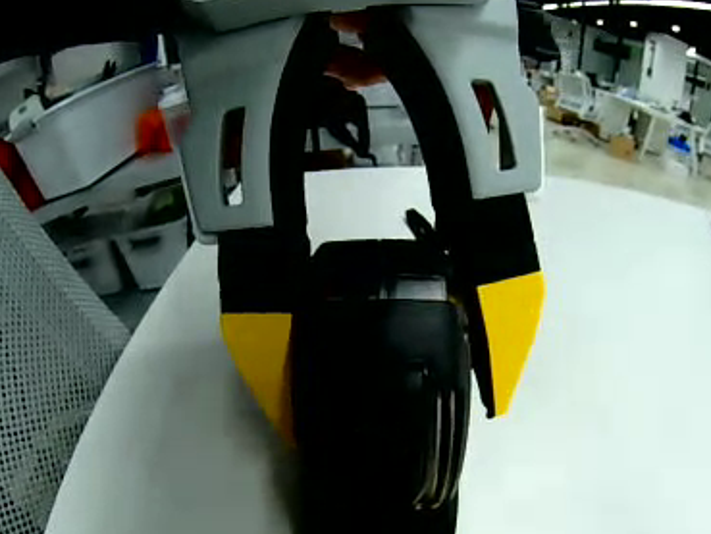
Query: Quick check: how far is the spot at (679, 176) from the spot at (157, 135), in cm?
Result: Roughly 386.2 centimeters
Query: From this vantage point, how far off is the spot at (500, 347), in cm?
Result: Roughly 11.4 centimeters
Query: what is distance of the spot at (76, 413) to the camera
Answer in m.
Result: Roughly 0.193 meters
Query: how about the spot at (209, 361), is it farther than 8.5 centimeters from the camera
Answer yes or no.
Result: Yes
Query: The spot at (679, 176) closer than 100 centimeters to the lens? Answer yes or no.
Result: No
